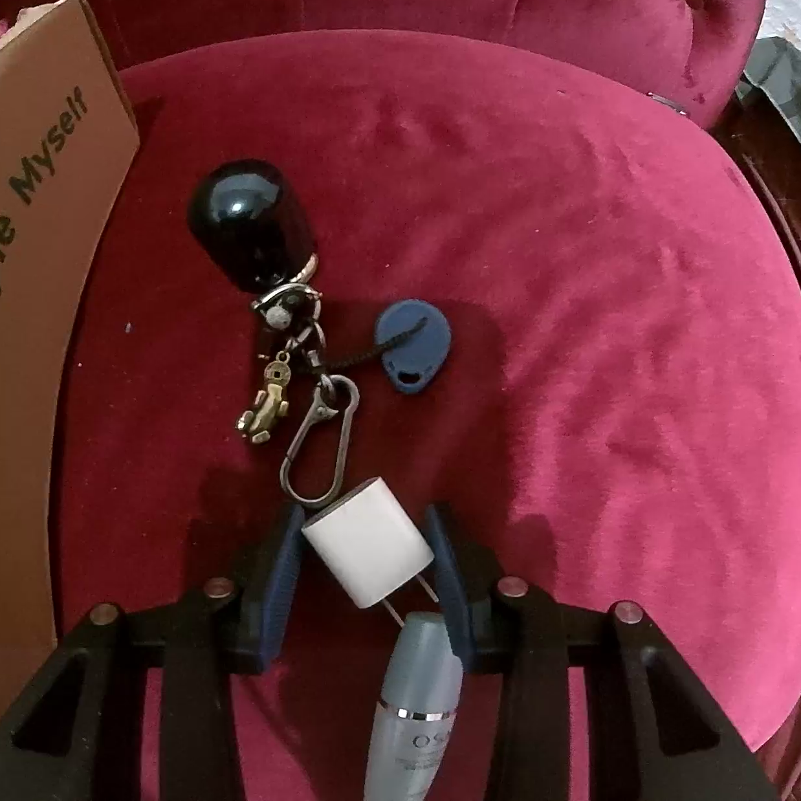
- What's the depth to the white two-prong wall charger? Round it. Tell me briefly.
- Maybe 10cm.
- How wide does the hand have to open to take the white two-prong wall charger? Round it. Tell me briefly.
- Around 3cm, I'd say.
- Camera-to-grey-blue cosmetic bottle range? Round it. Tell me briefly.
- 10cm from the camera.
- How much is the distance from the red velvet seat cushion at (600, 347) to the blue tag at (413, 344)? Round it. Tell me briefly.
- It comes to 8cm.
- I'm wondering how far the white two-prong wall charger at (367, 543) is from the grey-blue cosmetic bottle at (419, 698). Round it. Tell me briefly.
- approx 5cm
